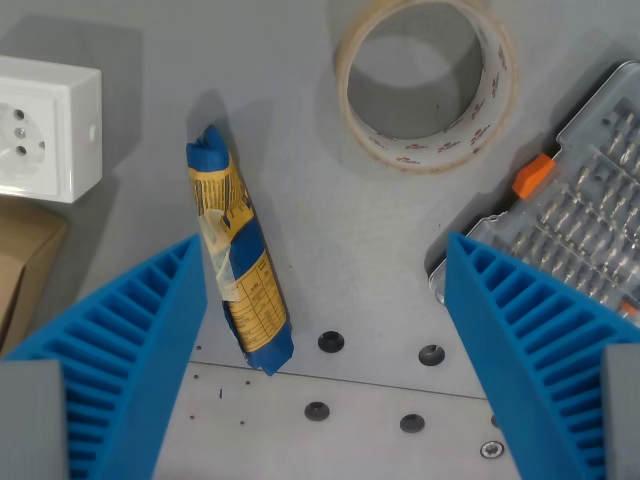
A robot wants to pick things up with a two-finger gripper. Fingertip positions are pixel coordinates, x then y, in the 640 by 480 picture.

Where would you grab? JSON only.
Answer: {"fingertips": [[205, 258], [281, 241]]}

